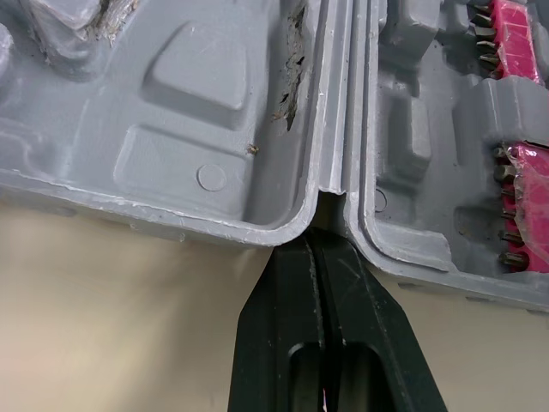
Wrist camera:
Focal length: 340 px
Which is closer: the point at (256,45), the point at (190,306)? The point at (190,306)
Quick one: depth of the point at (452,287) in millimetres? 84 millimetres
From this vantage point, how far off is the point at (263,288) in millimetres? 69 millimetres
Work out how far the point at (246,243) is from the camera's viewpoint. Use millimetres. 75 millimetres
